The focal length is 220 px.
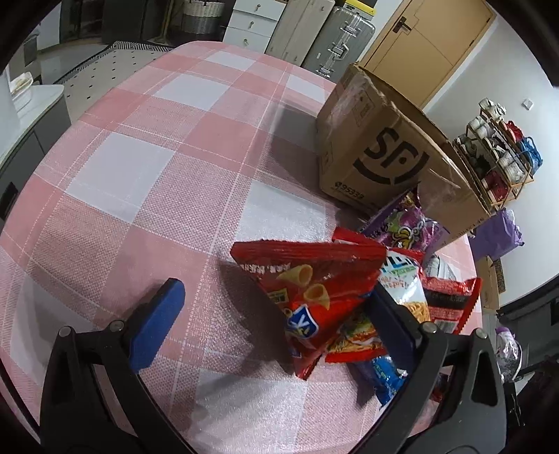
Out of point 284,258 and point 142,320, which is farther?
point 284,258

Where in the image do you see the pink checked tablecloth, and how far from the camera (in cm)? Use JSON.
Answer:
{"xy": [146, 182], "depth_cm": 17.0}

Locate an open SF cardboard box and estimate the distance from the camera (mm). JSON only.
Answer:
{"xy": [384, 154], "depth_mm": 174}

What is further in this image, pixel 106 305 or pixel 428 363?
pixel 106 305

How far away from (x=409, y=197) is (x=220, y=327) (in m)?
0.205

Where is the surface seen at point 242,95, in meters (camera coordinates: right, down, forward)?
(-0.050, -0.197, 0.296)

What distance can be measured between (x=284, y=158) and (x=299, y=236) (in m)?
0.103

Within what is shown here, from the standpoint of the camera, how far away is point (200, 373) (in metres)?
0.115

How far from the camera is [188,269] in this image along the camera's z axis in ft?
0.494

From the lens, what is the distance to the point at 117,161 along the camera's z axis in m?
0.166

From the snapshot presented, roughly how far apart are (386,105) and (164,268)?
0.713 ft

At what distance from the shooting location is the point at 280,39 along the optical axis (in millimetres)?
1508

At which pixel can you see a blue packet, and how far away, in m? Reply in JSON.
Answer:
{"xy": [381, 377], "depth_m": 0.129}

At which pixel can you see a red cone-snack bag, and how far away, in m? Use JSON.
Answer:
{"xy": [311, 290], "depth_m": 0.110}

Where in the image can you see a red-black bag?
(451, 304)

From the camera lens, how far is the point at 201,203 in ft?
0.599

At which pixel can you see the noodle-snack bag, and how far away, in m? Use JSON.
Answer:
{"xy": [405, 297], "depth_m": 0.123}

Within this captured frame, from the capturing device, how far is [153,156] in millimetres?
186

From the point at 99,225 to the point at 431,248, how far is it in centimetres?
33.1

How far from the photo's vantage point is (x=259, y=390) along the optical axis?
0.400 ft

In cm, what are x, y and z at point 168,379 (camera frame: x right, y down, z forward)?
(-7.2, 11.0, 10.4)

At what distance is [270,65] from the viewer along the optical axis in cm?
41.2

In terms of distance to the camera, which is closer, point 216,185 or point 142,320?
point 142,320
